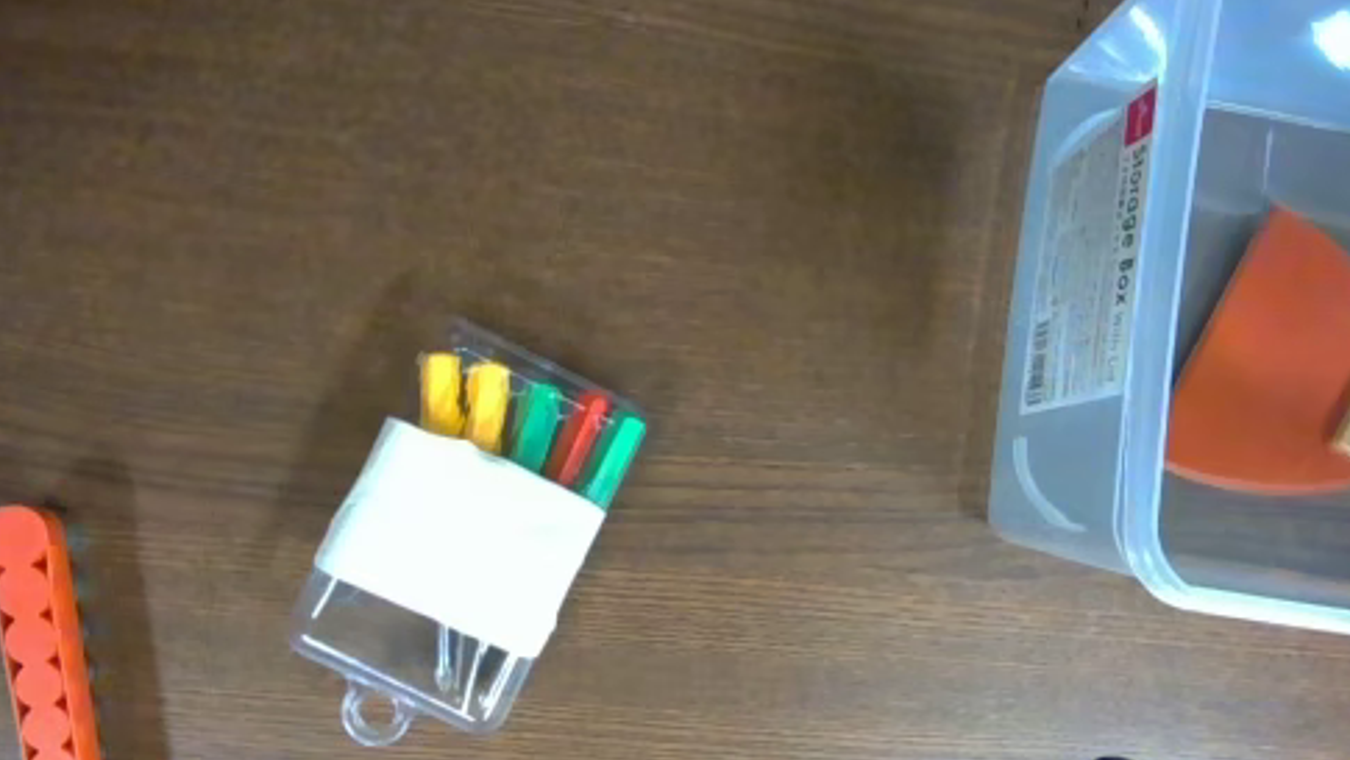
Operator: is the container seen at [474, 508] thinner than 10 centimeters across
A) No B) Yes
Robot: B)
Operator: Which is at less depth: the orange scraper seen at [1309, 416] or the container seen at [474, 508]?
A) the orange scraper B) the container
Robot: B)
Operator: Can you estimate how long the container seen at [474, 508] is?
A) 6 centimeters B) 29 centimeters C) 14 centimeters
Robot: C)
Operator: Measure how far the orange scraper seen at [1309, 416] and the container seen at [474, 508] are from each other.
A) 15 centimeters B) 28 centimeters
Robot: B)
